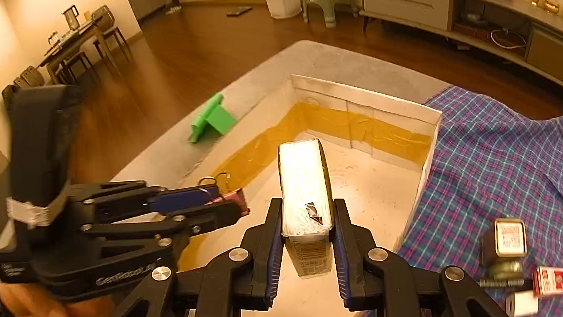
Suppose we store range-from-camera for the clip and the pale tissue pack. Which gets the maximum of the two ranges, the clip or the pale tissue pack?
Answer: the clip
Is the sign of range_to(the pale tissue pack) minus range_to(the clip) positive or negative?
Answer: negative
